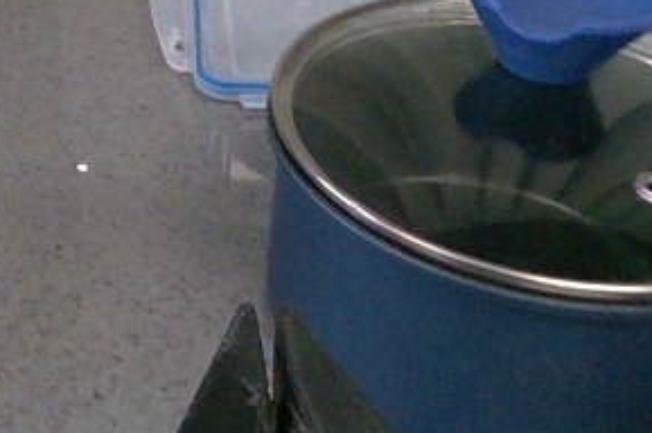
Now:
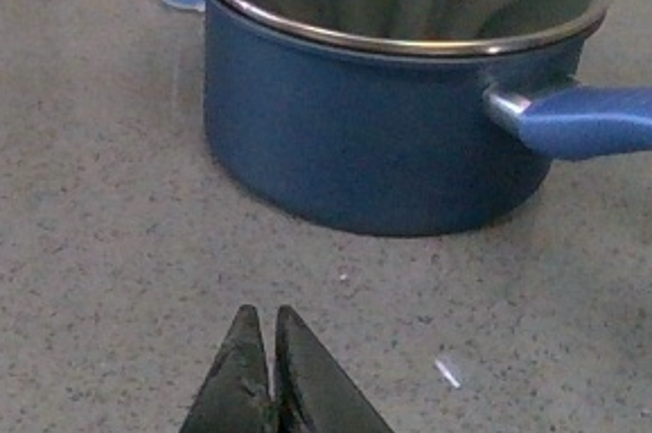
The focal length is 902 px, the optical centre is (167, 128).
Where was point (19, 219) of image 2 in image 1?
out of view
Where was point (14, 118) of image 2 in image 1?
[27, 272]
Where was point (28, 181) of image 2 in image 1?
[49, 381]
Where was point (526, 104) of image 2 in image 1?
out of view
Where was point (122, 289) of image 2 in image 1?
out of view
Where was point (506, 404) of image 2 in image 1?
out of view
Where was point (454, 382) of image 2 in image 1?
out of view
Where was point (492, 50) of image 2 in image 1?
out of view
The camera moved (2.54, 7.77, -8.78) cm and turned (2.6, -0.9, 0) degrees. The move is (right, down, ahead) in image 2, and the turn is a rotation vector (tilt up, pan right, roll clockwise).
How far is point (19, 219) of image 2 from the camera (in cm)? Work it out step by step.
Same point in image 1: out of view, so can't triangulate
Estimated depth: about 36.8 cm
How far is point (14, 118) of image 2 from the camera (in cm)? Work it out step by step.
Same point in image 1: (27, 272)
Lens distortion: small
With the camera's turn undone = (27, 272) rotated by (-2.6, 0.9, 0) degrees = (40, 314)
Shift in y = 314 - 118 = 196 px
Pixels from centre = 314 - 128 = 186 px
Depth = (focal length * move down - pixels from centre * move ahead) / shift = (902 * 7.77 - 186 * (-8.78)) / 196 = (7008.54 - (-1633.08)) / 196 = 8641.62 / 196 = 44.1 cm
